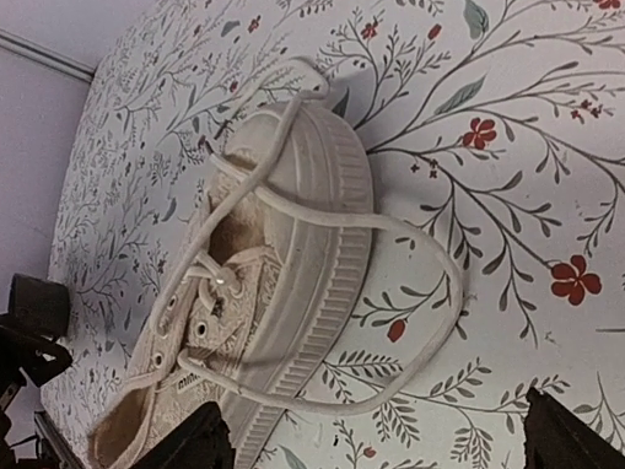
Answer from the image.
- Would you need to slide right to line up with the shoe at pixel (259,295)? Reply YES or NO.
= NO.
- What's the distance from my viewpoint to the shoe at pixel (259,295), in cm?
= 17.2
